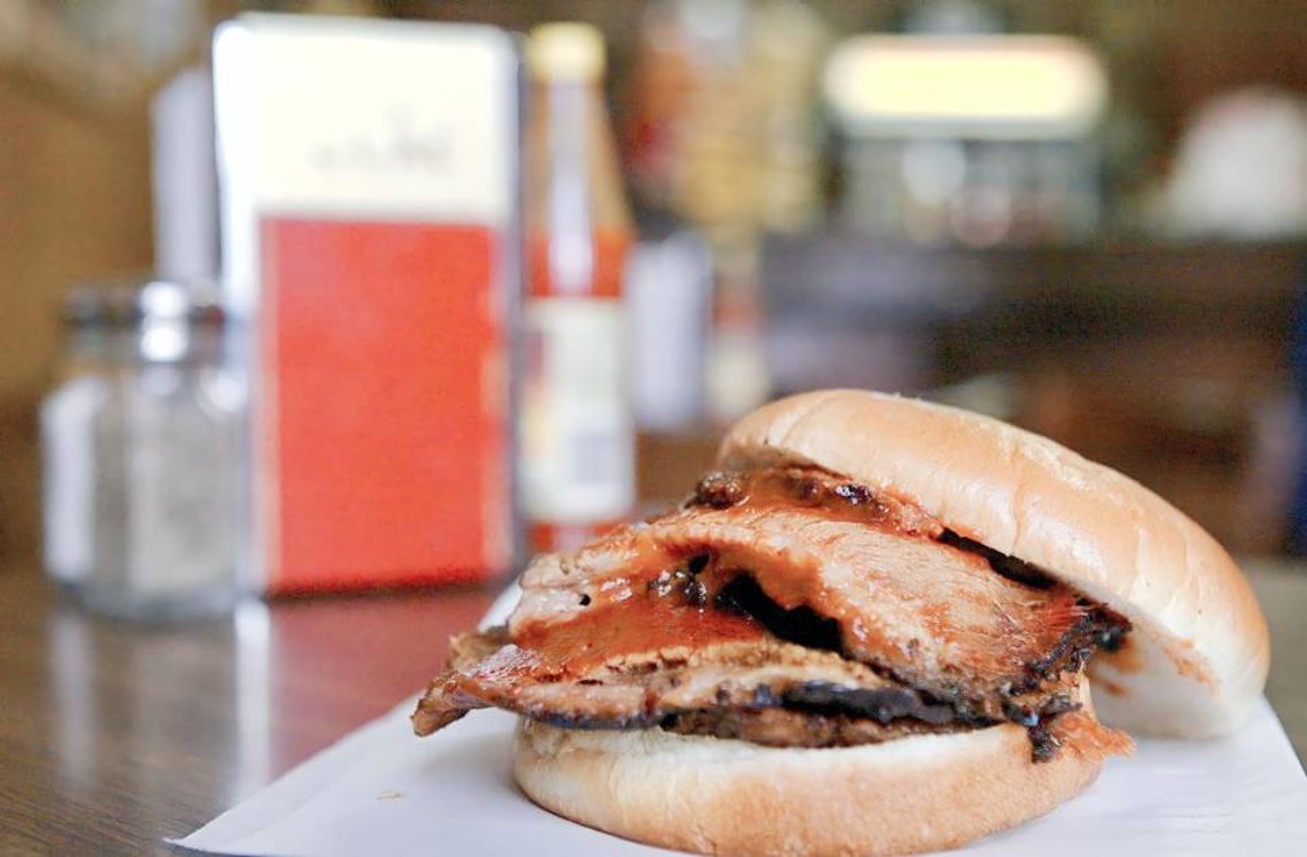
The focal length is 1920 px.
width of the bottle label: 3.5 centimetres
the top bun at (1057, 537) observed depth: 37.7 centimetres
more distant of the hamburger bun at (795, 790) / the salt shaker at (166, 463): the salt shaker
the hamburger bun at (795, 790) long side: 10.3 centimetres
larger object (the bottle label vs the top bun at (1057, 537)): the top bun
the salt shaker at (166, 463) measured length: 9.4 centimetres
